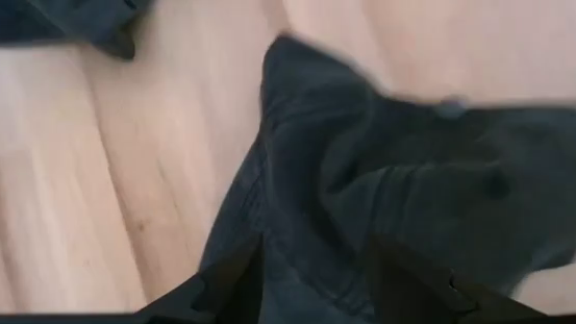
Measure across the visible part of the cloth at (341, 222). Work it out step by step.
Physical size ≈ 17.7 cm
Edge pixels: (227, 194), (531, 270)
Size in the image = √((531 - 227)² + (270 - 194)²) = 313 px
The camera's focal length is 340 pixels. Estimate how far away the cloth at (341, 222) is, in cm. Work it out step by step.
Distance = focal length × physical size / size in the image = 340 × 17.7 / 313 = 19.2 cm
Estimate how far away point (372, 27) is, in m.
0.213
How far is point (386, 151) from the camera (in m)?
0.197
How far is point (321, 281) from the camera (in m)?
0.186
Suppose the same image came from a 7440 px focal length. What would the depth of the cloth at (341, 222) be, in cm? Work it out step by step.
Distance = focal length × physical size / size in the image = 7440 × 17.7 / 313 = 420.7 cm
